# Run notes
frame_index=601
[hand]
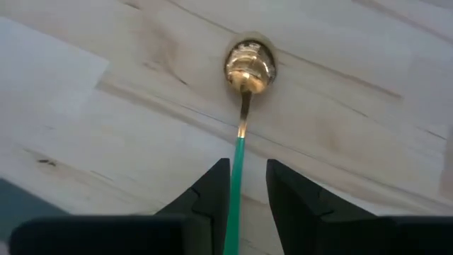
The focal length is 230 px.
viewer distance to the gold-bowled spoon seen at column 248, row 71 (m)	0.138
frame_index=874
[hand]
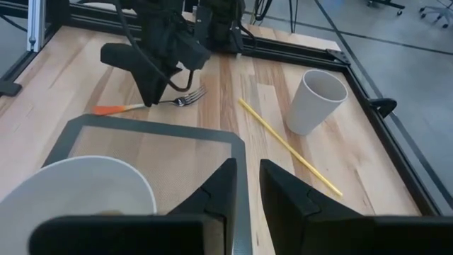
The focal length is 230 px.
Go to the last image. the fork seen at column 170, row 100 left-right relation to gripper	left
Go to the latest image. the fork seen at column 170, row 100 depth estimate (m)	0.449
